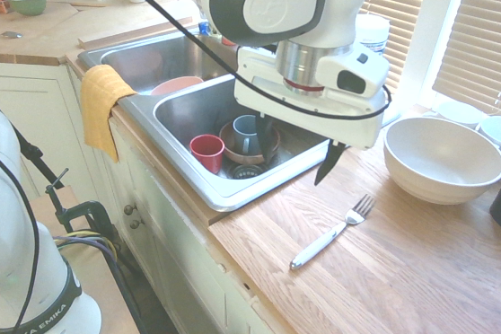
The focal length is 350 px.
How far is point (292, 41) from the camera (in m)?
0.375
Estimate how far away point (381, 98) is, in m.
0.386
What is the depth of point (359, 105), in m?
0.393
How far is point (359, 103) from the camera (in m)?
0.386
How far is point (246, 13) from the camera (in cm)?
30.3
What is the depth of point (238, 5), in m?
0.297
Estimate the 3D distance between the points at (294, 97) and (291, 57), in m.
0.069
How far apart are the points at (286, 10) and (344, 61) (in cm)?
9.8
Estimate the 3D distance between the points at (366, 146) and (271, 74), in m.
0.143
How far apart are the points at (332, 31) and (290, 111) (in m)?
0.126
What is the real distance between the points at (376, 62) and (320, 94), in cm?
7.0
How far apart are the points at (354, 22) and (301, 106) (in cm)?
11.8
